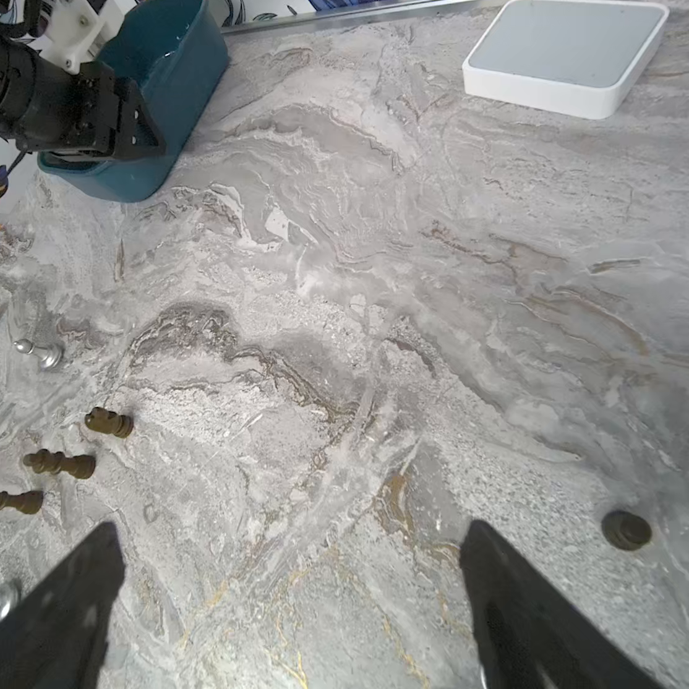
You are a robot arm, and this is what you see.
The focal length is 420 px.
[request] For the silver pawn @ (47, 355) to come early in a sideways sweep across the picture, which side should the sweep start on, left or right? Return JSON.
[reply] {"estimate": "left"}
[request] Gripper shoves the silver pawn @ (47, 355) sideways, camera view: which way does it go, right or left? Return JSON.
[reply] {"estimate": "left"}
